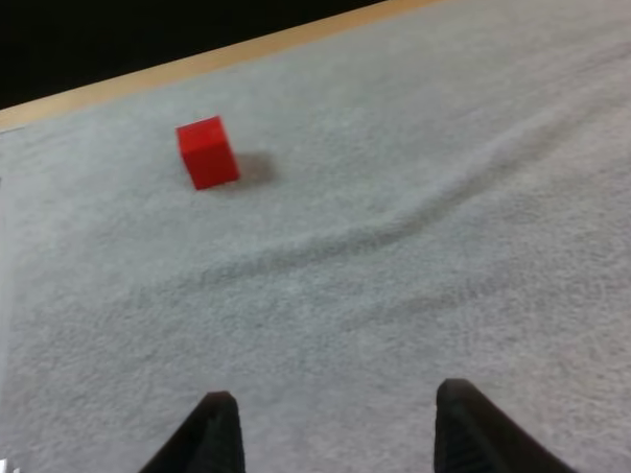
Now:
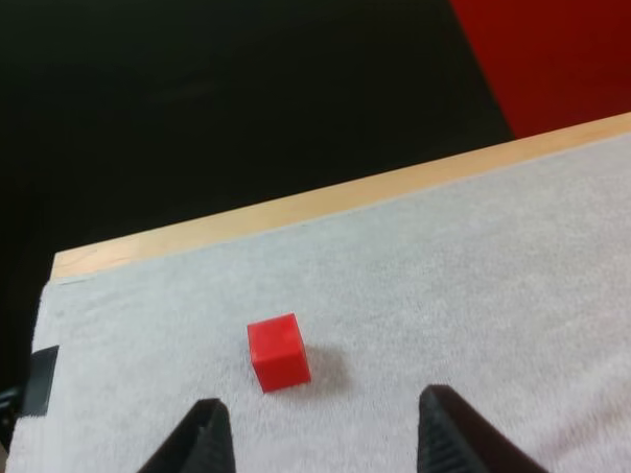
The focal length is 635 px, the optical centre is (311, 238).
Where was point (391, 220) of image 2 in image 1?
[315, 57]
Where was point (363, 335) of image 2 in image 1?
[288, 141]
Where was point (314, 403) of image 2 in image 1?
[244, 192]
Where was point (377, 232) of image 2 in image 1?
[302, 66]
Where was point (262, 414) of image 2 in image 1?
[195, 205]
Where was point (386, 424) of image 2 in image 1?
[308, 199]
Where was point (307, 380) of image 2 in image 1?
[237, 178]
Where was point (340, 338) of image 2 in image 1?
[267, 145]
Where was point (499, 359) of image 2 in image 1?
[411, 143]
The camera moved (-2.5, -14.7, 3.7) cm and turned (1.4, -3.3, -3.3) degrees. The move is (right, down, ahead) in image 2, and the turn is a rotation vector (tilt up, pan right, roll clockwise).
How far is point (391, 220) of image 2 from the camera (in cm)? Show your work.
Same point in image 1: (315, 57)
Lens distortion: small
Without the rotation = (315, 57) rotated by (-1.4, 3.3, 3.3) degrees = (361, 75)
Shift in y = 75 - 220 = -145 px
Pixels from centre = 75 - 238 = -163 px
Depth = (focal length * move down - pixels from centre * move ahead) / shift = (635 * (-14.7) - (-163) * 3.7) / (-145) = (-9334.5 - (-603.1)) / (-145) = -8731.4 / (-145) = 60.2 cm
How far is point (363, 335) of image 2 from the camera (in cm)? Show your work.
Same point in image 1: (288, 141)
Lens distortion: small
Without the rotation = (288, 141) rotated by (-1.4, 3.3, 3.3) degrees = (330, 157)
Shift in y = 157 - 335 = -178 px
Pixels from centre = 157 - 238 = -81 px
Depth = (focal length * move down - pixels from centre * move ahead) / shift = (635 * (-14.7) - (-81) * 3.7) / (-178) = (-9334.5 - (-299.7)) / (-178) = -9034.8 / (-178) = 50.8 cm
